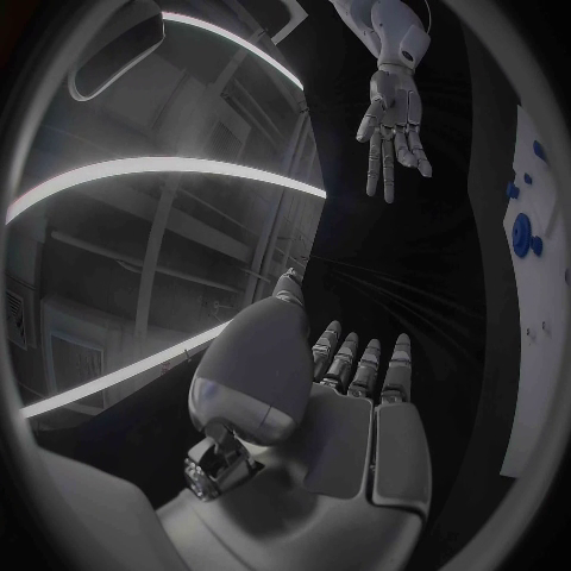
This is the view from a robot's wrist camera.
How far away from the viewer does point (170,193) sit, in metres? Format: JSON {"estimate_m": 1.57}
